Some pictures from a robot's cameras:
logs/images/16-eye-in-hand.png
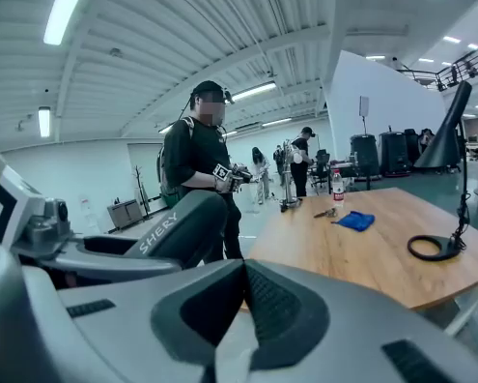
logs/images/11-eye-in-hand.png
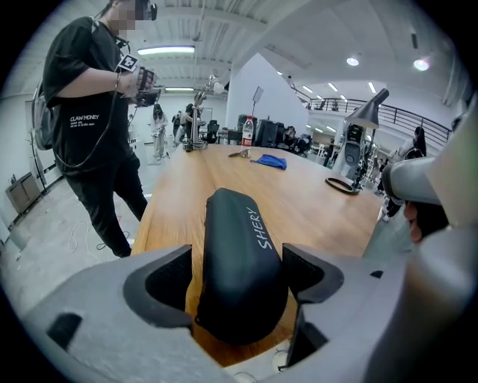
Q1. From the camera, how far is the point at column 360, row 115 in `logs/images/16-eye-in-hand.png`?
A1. 216 centimeters or so.

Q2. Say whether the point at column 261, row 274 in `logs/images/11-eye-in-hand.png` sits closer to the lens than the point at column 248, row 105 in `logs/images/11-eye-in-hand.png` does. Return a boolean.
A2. True

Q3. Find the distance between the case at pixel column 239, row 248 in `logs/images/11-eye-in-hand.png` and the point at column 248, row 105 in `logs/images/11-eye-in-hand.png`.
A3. approx 378 centimeters

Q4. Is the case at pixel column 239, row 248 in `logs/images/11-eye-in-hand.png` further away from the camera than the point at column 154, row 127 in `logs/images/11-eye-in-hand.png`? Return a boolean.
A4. False

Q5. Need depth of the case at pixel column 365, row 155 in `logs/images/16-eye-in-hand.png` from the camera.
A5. Maybe 247 centimeters.

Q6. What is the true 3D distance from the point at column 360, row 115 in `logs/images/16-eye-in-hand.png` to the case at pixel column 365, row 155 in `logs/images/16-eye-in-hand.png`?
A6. They're about 84 centimeters apart.

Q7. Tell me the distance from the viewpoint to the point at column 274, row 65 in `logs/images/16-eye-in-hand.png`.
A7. That's 230 centimeters.

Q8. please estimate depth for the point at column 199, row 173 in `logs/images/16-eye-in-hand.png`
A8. Somewhere near 81 centimeters.

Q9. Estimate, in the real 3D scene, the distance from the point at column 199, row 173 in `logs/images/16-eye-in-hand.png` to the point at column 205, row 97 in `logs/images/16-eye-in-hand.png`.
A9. I'd say 49 centimeters.

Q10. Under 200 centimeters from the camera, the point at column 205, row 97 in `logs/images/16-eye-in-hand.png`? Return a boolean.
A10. True

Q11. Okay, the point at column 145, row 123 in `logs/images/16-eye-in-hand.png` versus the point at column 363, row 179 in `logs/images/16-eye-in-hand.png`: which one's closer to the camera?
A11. The nearer one is the point at column 363, row 179 in `logs/images/16-eye-in-hand.png`.

